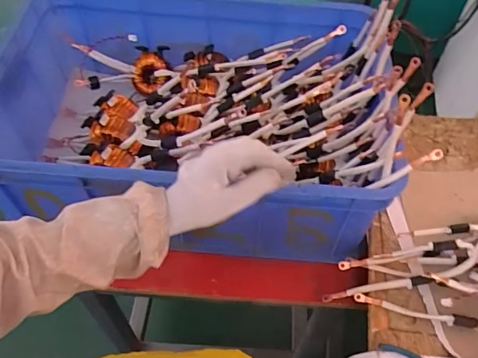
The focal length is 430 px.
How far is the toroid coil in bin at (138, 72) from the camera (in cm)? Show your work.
Edge pixels: (70, 45), (168, 49)
Physical size ≈ 18.5 cm
Apparent size = √((168 − 70)² + (49 − 45)²) = 98 px
Distance = focal length × physical size / apparent size = 430 × 18.5 / 98 = 81.2 cm
